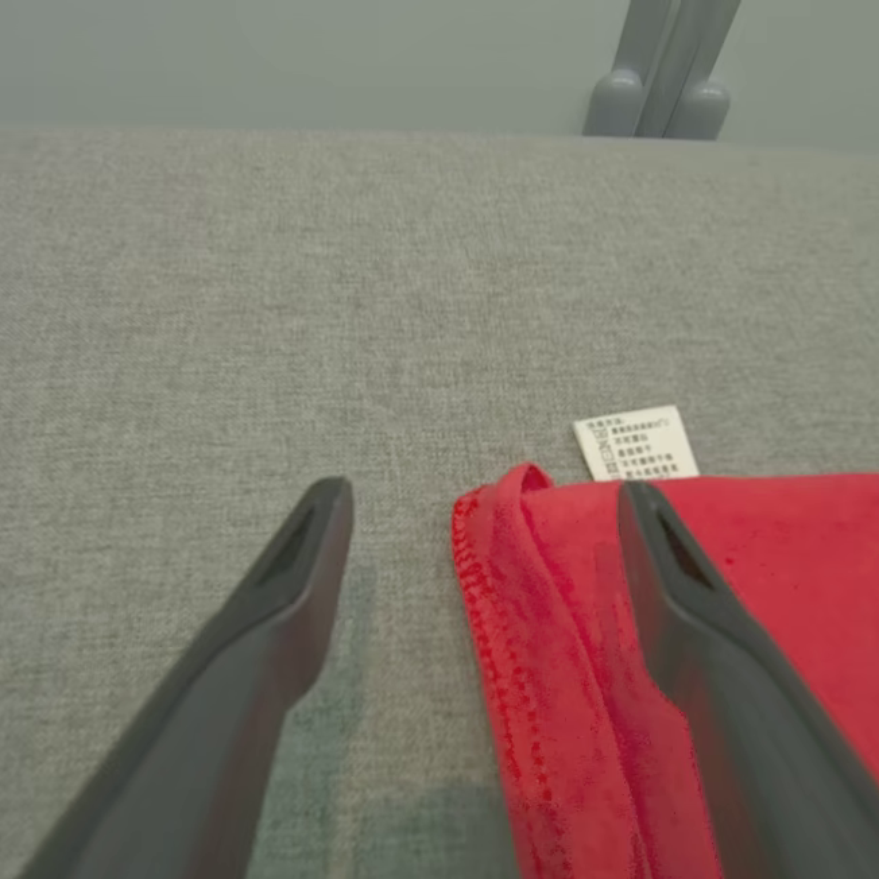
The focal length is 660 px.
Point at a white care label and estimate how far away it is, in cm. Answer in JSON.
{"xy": [637, 441], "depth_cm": 15.3}
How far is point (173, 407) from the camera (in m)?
0.147
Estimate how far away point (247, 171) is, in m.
0.198
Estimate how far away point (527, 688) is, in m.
0.113
